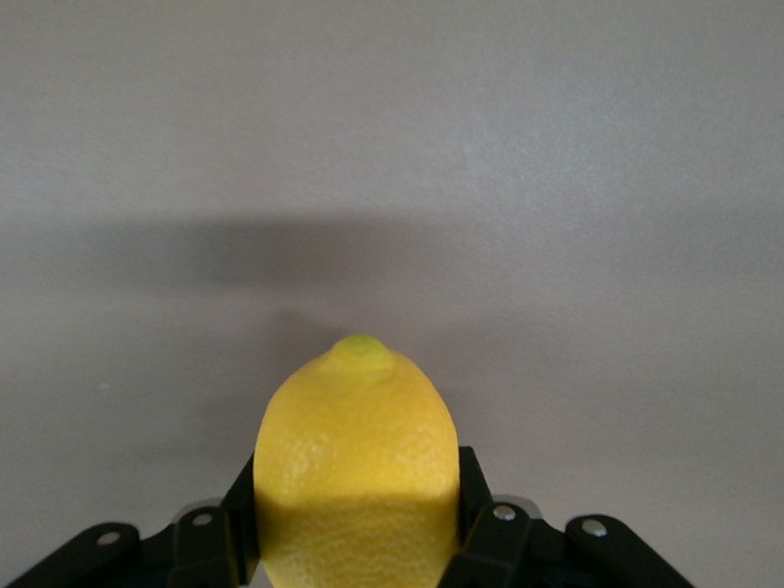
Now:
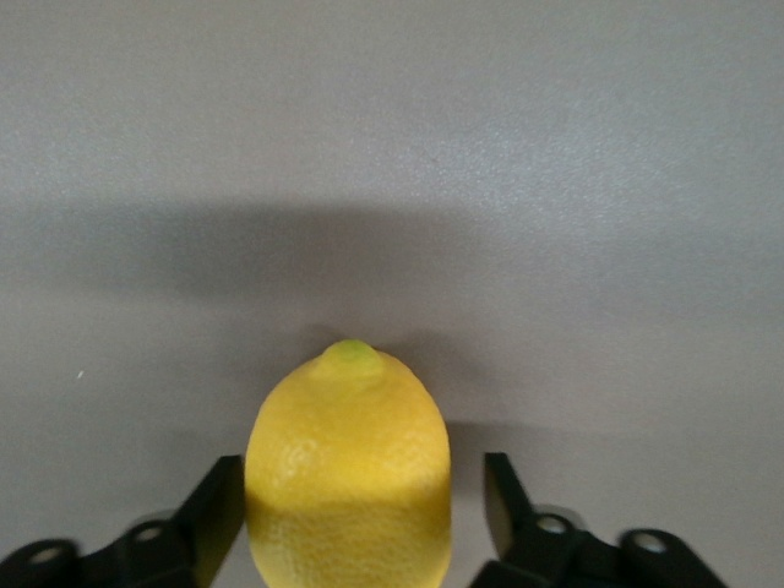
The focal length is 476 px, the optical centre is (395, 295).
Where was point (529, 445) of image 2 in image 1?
[470, 421]
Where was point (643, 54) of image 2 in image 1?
[527, 107]
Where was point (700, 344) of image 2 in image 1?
[597, 330]
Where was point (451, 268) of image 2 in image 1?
[393, 285]
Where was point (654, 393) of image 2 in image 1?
[566, 372]
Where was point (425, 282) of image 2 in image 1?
[374, 297]
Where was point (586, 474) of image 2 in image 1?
[518, 442]
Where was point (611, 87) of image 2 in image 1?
[505, 134]
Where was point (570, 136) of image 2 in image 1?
[477, 174]
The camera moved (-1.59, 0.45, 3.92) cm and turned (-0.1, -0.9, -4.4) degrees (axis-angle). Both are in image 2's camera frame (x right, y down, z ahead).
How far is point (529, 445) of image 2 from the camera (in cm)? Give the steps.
In image 1: (470, 421)
Lens distortion: small
With the camera's turn undone = (470, 421) rotated by (0.1, 0.9, 4.4) degrees = (468, 426)
Parallax in x = 468 - 529 = -61 px
Pixels from centre = 468 - 395 = 73 px
Depth = (focal length * move right - pixels from centre * move ahead) / parallax = (476 * (-1.59) - 73 * 3.92) / (-61) = (-756.84 - 286.16) / (-61) = -1043 / (-61) = 17.1 cm
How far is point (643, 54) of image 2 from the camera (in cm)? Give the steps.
In image 1: (527, 107)
Lens distortion: small
With the camera's turn undone = (527, 107) rotated by (0.1, 0.9, 4.4) degrees = (549, 116)
Parallax in x = 549 - 643 = -94 px
Pixels from centre = 549 - 395 = 154 px
Depth = (focal length * move right - pixels from centre * move ahead) / parallax = (476 * (-1.59) - 154 * 3.92) / (-94) = (-756.84 - 603.68) / (-94) = -1360.52 / (-94) = 14.5 cm
